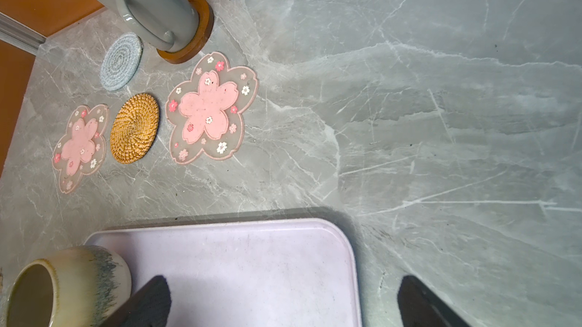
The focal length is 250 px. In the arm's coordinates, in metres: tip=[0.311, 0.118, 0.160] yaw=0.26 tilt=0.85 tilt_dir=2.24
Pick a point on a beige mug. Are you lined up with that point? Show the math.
Beige mug: at (70, 289)
Spot straight below the gripper: (349, 257)
Offset right in the picture ≈ -0.257 m
Offset up in the picture ≈ -0.033 m
Picture right, in the arm's axes = (cos(yaw), sin(yaw)) = (cos(0.26), sin(0.26)) = (0.966, 0.257)
Picture up, in the arm's axes = (-sin(yaw), cos(yaw)) = (-0.257, 0.966)
Move = offset right × picture right + offset up × picture up = -0.257 × (0.966, 0.257) + (-0.033) × (-0.257, 0.966) = (-0.240, -0.098) m
Target = tip + move = (0.311, 0.118) + (-0.240, -0.098) = (0.071, 0.020) m
Length of the move = √((-0.240)² + (-0.098)²) = 0.259 m
Lined up (within 0.02 m)? 0.259 ≥ 0.02, so no
